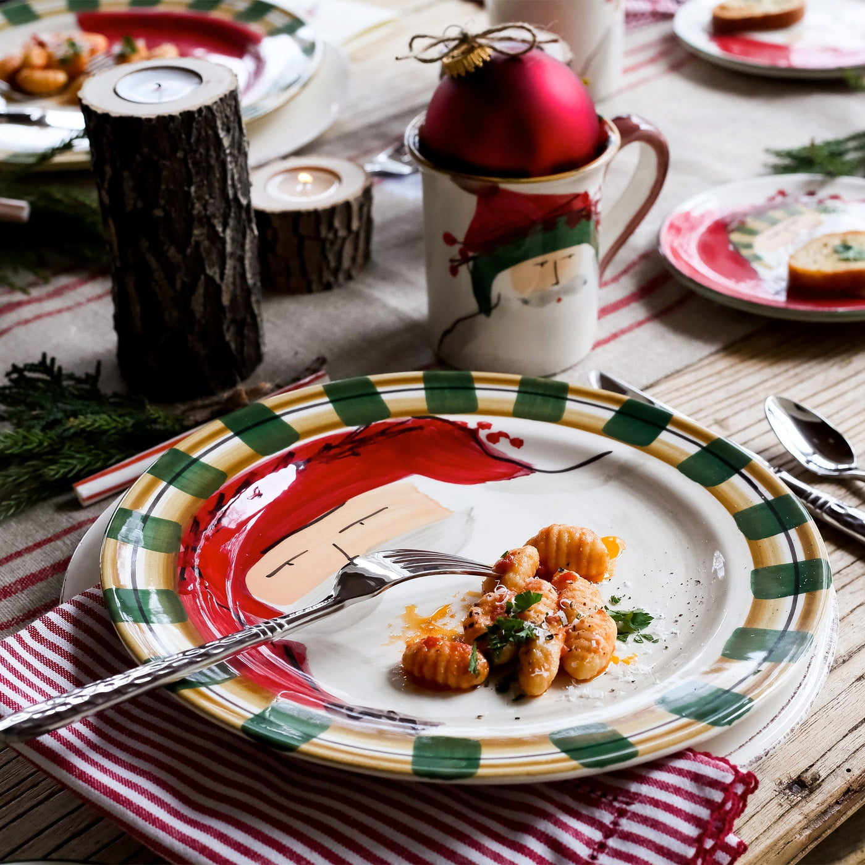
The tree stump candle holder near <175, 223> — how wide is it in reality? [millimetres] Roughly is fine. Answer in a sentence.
The tree stump candle holder near <175, 223> measures 70 mm across.
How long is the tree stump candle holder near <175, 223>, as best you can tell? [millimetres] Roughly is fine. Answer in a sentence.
The estimate for the length of the tree stump candle holder near <175, 223> is 157 mm.
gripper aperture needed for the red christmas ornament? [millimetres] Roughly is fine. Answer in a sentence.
The physical width of the red christmas ornament comes out to 77 mm.
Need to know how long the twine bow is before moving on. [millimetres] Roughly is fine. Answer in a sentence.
In the real world, the longest dimension of the twine bow is about 70 mm.
